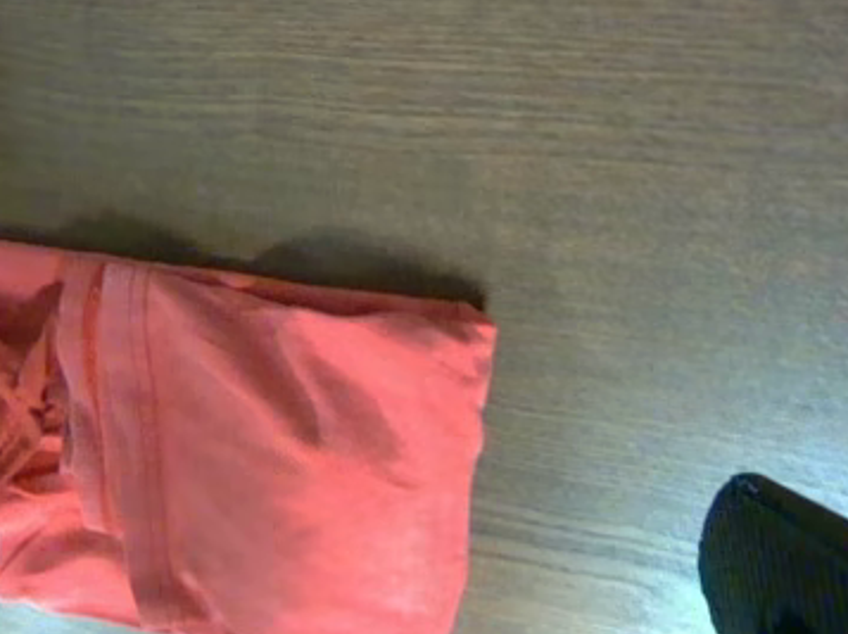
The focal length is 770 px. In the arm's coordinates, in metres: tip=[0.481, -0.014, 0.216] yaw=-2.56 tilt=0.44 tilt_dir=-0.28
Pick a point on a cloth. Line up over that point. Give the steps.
Cloth: pixel (203, 426)
Spot straight below the gripper: (509, 327)
Gap right in the picture ≈ -0.118 m
Gap up in the picture ≈ -0.042 m
Picture right, in the arm's axes = (cos(yaw), sin(yaw)) = (cos(-2.56), sin(-2.56)) = (-0.836, -0.549)
Picture up, in the arm's axes = (-sin(yaw), cos(yaw)) = (0.549, -0.836)
Move = gap right * picture right + gap up * picture up = -0.118 * (-0.836, -0.549) + (-0.042) * (0.549, -0.836) = (0.076, 0.100) m
New position = tip + move = (0.481, -0.014) + (0.076, 0.100) = (0.557, 0.086) m
Distance to move = sqrt(0.076^2 + 0.100^2) = 0.126 m
Lined up before the move (within 0.02 m)? 0.126 >= 0.02, so no
